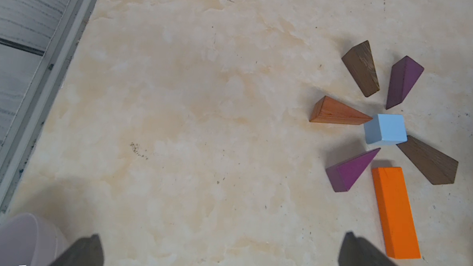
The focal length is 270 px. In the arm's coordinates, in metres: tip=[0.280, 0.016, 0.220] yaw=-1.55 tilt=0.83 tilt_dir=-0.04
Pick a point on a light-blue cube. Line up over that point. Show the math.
Light-blue cube: pixel (383, 128)
Spot straight below the gripper: (200, 216)
Error right in the image ≈ 0.206 m
Error up in the image ≈ 0.087 m
Image right, in the arm's axes = (cos(yaw), sin(yaw)) = (cos(-1.55), sin(-1.55)) = (0.021, -1.000)
Image up, in the arm's axes = (-sin(yaw), cos(yaw)) = (1.000, 0.021)
Move = error right × image right + error up × image up = 0.206 × (0.021, -1.000) + 0.087 × (1.000, 0.021) = (0.091, -0.204) m
New position = tip + move = (0.280, 0.016) + (0.091, -0.204) = (0.371, -0.188) m
Length of the move = √(0.091² + (-0.204)²) = 0.223 m
Lined up to begin with (within 0.02 m)? 0.223 ≥ 0.02, so no
